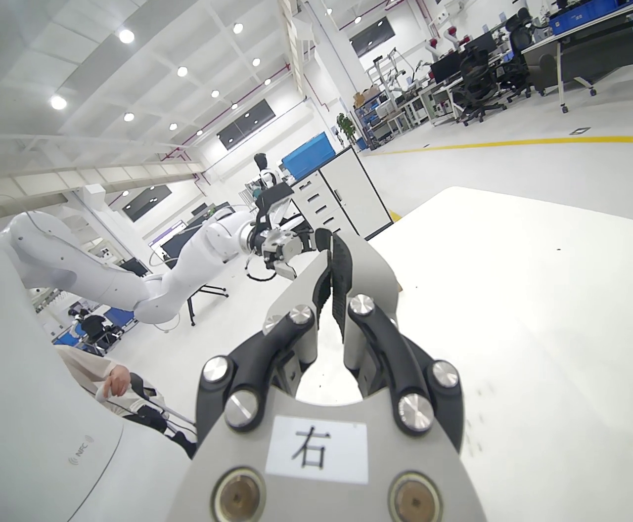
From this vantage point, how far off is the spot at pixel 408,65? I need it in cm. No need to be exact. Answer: 553
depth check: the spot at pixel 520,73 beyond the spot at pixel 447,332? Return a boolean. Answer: True
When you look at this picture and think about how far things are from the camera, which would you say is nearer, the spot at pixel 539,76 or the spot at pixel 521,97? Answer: spot at pixel 539,76
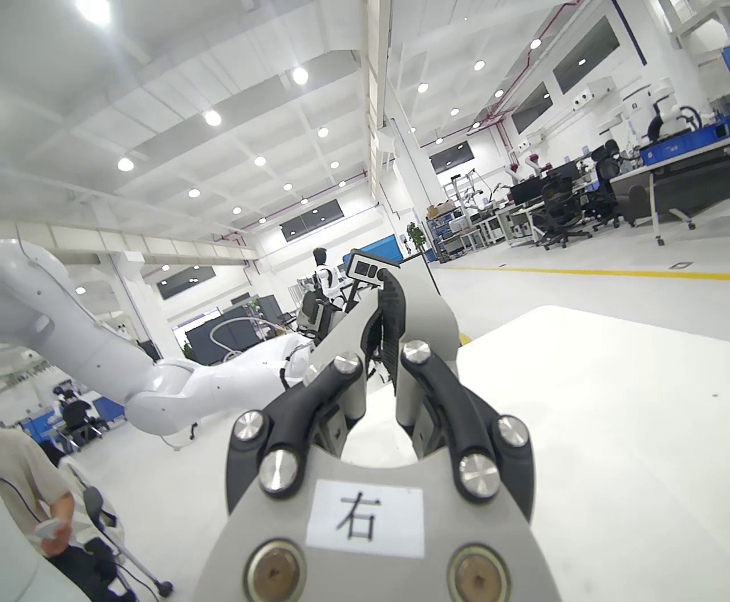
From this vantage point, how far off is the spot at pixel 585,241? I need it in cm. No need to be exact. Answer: 345
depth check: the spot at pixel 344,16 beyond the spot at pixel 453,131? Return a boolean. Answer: False
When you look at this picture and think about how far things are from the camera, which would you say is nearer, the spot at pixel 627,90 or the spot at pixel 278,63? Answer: spot at pixel 278,63
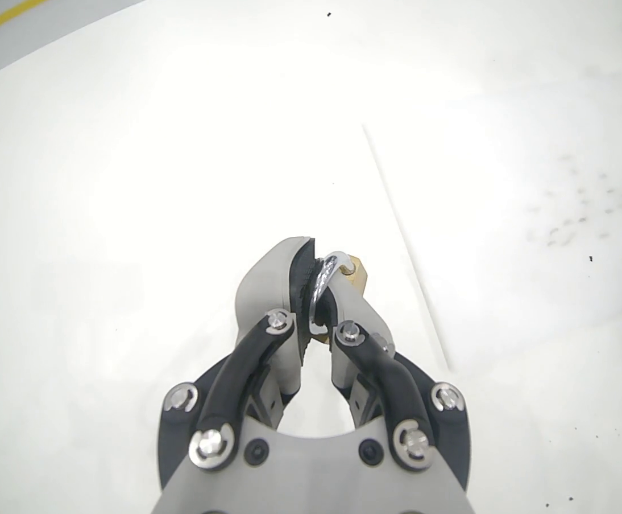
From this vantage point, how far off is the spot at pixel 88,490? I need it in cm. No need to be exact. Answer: 17
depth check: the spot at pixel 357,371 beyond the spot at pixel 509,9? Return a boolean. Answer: False
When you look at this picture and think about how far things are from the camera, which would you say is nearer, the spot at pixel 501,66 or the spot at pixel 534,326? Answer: spot at pixel 534,326
